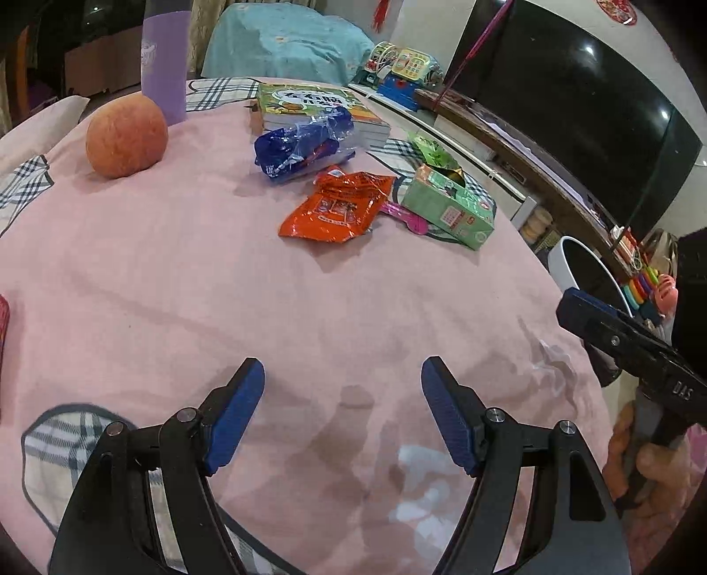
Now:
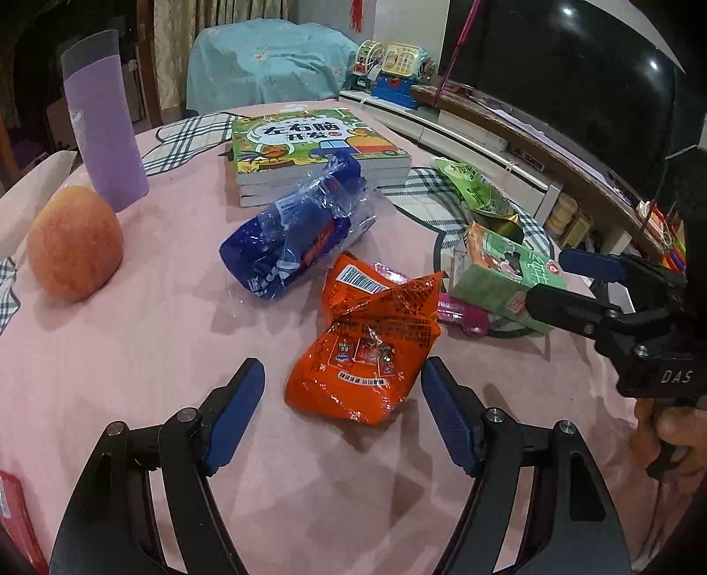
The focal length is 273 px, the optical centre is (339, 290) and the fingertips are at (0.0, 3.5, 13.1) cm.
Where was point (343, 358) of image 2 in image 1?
[323, 209]
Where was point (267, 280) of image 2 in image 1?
[280, 167]
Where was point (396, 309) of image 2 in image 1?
[362, 183]
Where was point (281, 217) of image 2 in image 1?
[297, 131]
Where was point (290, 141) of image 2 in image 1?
[304, 103]
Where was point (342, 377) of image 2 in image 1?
[320, 218]
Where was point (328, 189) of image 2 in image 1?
[329, 123]
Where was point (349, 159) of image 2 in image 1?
[345, 111]
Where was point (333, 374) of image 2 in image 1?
[315, 216]
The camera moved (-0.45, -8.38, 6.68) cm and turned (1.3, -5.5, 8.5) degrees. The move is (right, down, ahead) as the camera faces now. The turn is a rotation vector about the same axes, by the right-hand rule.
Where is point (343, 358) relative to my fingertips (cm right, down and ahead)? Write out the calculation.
Match in image 1: (323, 209)
Lens distortion: small
Corrected for the turn = (323, 209) rotated by (-1.3, 5.5, -8.5) degrees = (338, 217)
Shift in y = 217 - 358 = -141 px
Pixels from centre = 217 - 290 = -73 px
Depth = (focal length · move down - pixels from centre · move ahead) / shift = (273 · (-8.38) - (-73) · 6.68) / (-141) = (-2287.74 - (-487.64)) / (-141) = -1800.1 / (-141) = 12.8 cm
Right of the camera = (x - centre x) · depth / focal length = (343 - 339) · 12.8 / 273 = 0.2 cm
Down from the camera = (y - centre y) · depth / focal length = (358 - 290) · 12.8 / 273 = 3.2 cm
Offset = (right, down, depth) - fingertips = (0.2, 3.2, 12.8) - (0.0, 3.5, 13.1) = (0.2, -0.3, -0.3) cm
Would closing now pinch that exact spot? yes
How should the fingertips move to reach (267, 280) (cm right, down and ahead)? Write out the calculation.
Match in image 1: (280, 167)
Lens distortion: too large to triangulate
Estimated depth ≈ 14.2 cm
Right of the camera = (x - centre x) · depth / focal length = (267 - 339) · 14.2 / 273 = -3.7 cm
Down from the camera = (y - centre y) · depth / focal length = (280 - 290) · 14.2 / 273 = -0.5 cm
Offset = (right, down, depth) - fingertips = (-3.7, -0.5, 14.2) - (0.0, 3.5, 13.1) = (-3.7, -4.0, 1.1) cm
Would closing now pinch that exact spot? no
